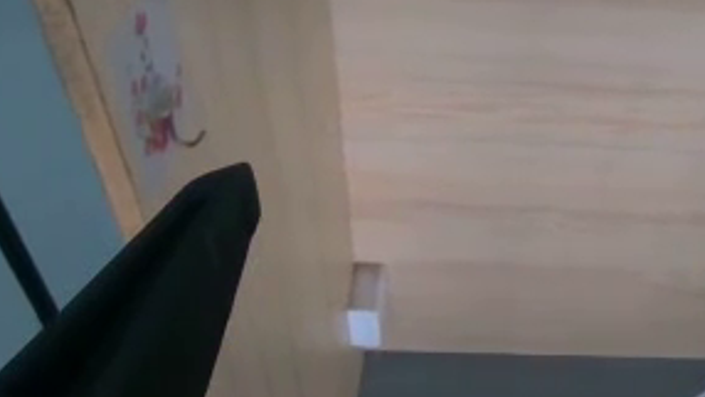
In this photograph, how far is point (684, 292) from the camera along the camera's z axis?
1095 mm

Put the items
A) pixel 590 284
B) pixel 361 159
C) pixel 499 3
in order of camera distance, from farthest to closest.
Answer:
pixel 590 284 → pixel 361 159 → pixel 499 3

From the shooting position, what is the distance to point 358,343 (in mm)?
1123

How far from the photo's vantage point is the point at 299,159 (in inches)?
28.92

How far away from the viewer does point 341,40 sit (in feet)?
2.869

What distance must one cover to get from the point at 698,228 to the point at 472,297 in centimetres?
32.5

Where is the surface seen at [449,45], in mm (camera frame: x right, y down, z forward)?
(102, -157, 862)

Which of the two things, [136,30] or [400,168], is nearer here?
[136,30]

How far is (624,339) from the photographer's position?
3.880 feet

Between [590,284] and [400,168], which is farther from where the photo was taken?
[590,284]

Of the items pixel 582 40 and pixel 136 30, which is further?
pixel 582 40

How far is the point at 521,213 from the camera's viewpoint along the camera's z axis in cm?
102.0

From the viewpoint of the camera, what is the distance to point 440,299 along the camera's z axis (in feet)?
3.787

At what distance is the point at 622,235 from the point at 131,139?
0.781 m

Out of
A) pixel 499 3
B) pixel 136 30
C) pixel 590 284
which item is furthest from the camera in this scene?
pixel 590 284

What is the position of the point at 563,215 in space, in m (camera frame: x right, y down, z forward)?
(0.264, 0.022, 1.016)

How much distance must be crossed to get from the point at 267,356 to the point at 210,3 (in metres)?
0.280

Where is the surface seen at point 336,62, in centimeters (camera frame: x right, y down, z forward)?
(-1.3, -14.1, 89.6)

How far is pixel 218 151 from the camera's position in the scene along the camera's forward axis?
1.664 ft

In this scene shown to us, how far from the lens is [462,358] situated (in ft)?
4.041

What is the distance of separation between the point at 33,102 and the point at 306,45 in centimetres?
116.1

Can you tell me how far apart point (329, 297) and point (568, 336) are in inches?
17.42

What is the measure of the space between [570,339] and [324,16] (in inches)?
25.16
